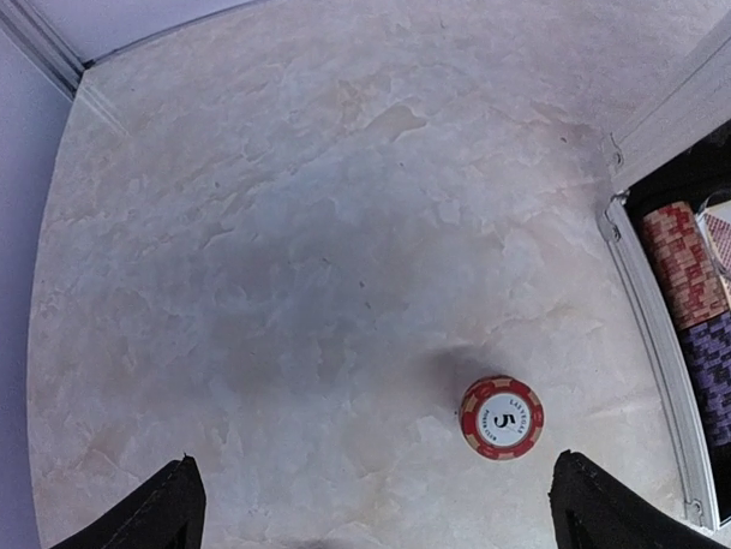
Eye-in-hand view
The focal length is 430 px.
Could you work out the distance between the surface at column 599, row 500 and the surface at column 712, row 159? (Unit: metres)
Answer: 0.247 m.
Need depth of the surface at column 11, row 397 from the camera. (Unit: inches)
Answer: 10.6 in.
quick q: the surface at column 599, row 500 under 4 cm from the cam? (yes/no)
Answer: No.
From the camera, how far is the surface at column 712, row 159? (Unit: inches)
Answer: 7.8 in.
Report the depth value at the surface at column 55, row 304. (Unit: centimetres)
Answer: 28.5 cm.
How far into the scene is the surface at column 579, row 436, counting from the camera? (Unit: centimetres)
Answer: 20.7 cm.
